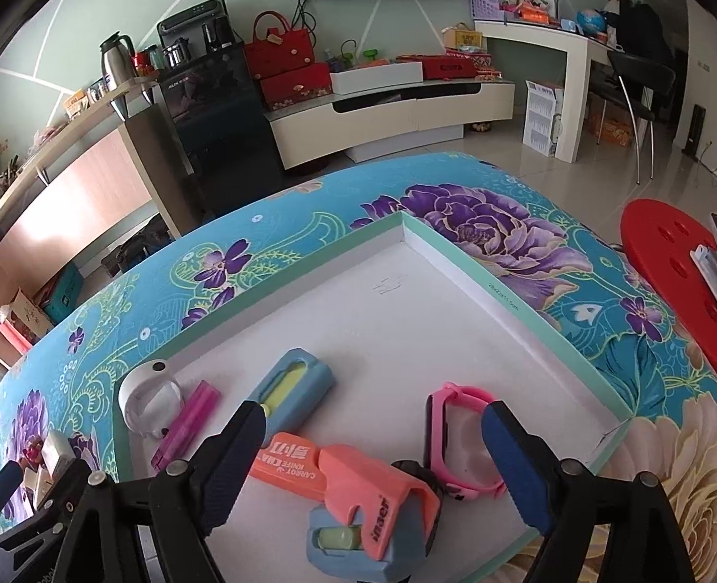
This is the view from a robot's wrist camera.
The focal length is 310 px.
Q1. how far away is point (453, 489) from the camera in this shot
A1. Around 12.0 centimetres.

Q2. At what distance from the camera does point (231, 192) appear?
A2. Around 113.3 centimetres.

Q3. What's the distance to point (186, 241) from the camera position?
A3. Around 34.2 centimetres.

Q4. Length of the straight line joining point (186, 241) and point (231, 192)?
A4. Around 91.3 centimetres.

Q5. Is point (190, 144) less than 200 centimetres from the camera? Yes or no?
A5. Yes.

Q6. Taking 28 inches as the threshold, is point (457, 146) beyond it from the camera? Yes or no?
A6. Yes.

